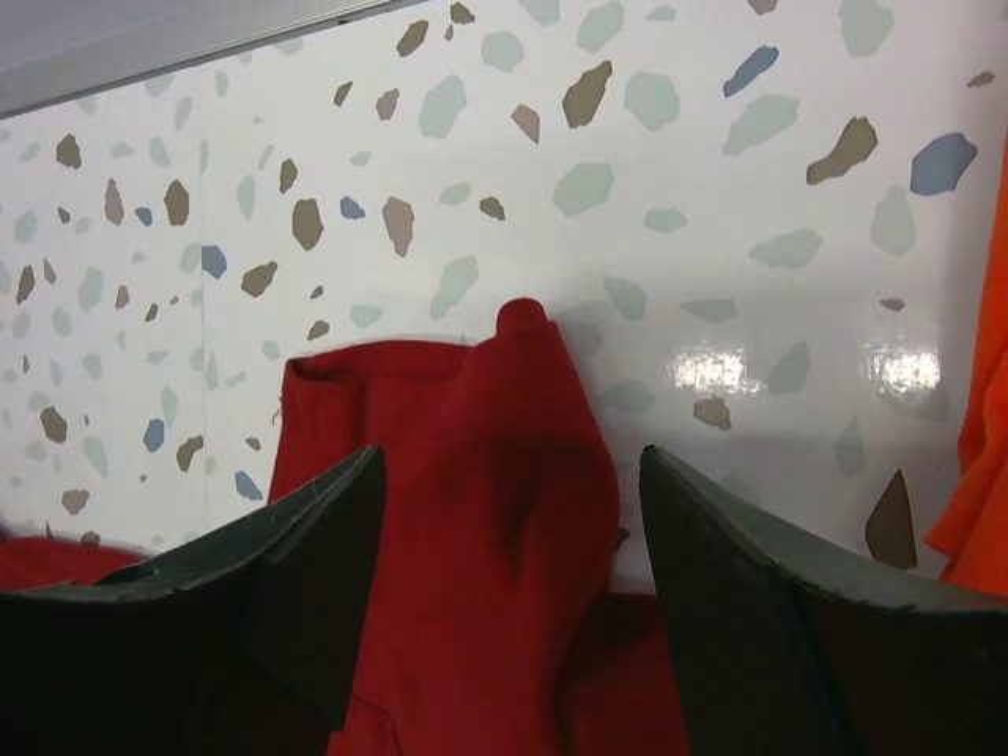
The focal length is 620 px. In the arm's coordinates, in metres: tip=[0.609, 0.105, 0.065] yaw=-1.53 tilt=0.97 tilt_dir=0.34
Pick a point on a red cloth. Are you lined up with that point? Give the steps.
Red cloth: at (498, 649)
Where the gripper would land if lowered vertically: (546, 455)
Gap right in the image ~ -0.017 m
Gap up in the image ~ -0.058 m
Image right, in the arm's axes = (cos(yaw), sin(yaw)) = (cos(-1.53), sin(-1.53)) = (0.041, -0.999)
Image up, in the arm's axes = (-sin(yaw), cos(yaw)) = (0.999, 0.041)
Move = gap right * image right + gap up * image up = -0.017 * (0.041, -0.999) + (-0.058) * (0.999, 0.041) = (-0.059, 0.015) m
Target = tip + move = (0.609, 0.105) + (-0.059, 0.015) = (0.550, 0.120) m
Distance to move = sqrt((-0.059)**2 + 0.015**2) = 0.061 m
Lined up (within 0.02 m)? 0.061 >= 0.02, so no
